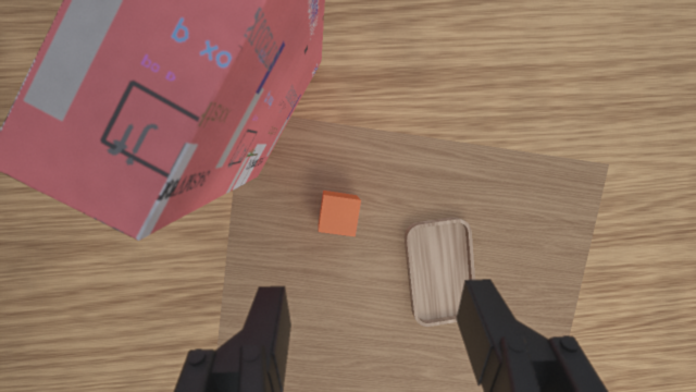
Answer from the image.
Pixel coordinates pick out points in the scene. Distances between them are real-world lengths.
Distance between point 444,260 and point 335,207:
13 centimeters
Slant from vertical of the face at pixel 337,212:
90°
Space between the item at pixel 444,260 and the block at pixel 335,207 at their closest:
5 centimeters
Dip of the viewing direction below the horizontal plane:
81°
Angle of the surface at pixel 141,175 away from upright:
90°
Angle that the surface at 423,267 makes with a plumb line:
90°
